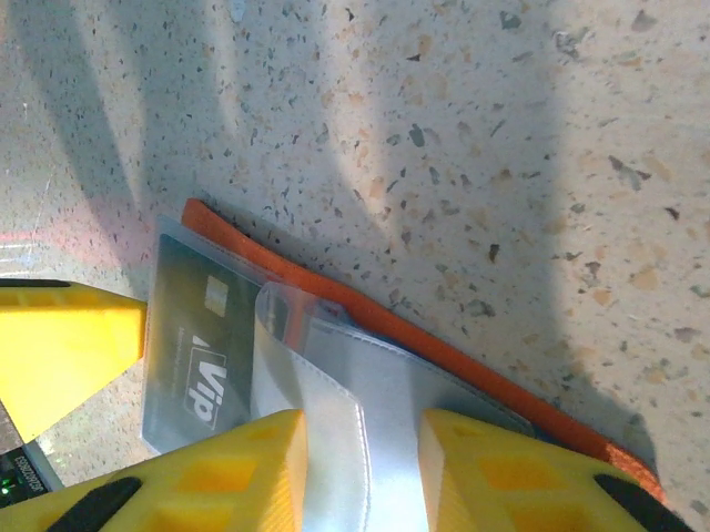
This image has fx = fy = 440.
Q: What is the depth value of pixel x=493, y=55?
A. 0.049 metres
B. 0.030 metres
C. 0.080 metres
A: C. 0.080 metres
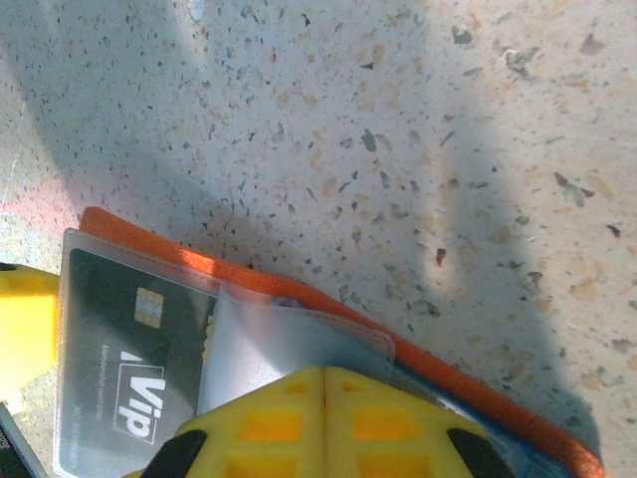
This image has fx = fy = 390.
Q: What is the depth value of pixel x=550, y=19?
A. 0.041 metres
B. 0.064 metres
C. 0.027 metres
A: B. 0.064 metres
